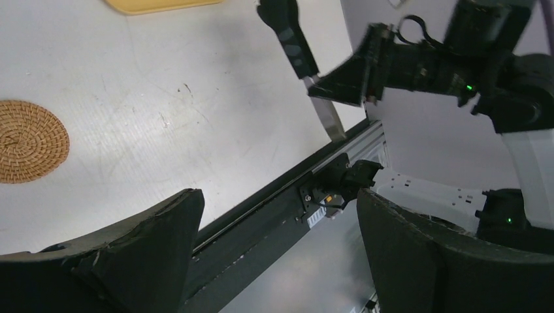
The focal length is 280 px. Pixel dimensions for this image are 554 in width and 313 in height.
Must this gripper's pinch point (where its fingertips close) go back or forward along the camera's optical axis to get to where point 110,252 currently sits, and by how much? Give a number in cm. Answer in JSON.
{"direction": "back", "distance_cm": 7.8}

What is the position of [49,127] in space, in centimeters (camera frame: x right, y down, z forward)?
(-29.3, -4.1, 35.4)

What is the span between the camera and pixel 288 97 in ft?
2.043

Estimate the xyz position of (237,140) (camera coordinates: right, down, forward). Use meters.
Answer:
(-0.083, -0.037, 0.542)

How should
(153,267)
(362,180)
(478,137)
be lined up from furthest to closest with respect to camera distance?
(478,137) → (362,180) → (153,267)

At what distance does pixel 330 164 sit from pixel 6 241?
613 mm

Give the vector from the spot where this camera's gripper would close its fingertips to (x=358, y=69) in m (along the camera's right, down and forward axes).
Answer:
(0.100, -0.133, 0.209)

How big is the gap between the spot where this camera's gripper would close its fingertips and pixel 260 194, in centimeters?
44.7

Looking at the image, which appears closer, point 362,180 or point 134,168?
point 134,168

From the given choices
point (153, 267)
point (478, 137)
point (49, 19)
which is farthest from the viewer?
point (478, 137)

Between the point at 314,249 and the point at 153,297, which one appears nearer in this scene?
the point at 153,297

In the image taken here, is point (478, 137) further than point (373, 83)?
Yes

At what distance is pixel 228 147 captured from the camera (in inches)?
20.84

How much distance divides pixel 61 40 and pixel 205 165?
10.37 inches

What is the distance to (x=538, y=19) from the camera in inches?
21.43

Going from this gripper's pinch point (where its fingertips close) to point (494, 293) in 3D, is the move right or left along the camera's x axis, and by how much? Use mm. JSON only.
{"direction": "right", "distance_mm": 42}

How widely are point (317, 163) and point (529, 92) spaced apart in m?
0.452

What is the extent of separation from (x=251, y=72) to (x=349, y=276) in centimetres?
63.4

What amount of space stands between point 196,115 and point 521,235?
53.7cm

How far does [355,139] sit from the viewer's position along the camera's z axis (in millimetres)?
804

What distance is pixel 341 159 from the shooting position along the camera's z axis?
2.496ft

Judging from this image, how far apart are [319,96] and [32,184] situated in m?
0.388

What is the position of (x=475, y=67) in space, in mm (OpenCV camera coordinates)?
(226, -108, 327)

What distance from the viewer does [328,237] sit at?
75.1 cm

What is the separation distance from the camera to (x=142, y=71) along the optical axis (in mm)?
424

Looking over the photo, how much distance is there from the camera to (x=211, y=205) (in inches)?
20.27

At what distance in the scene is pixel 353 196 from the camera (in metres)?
0.643
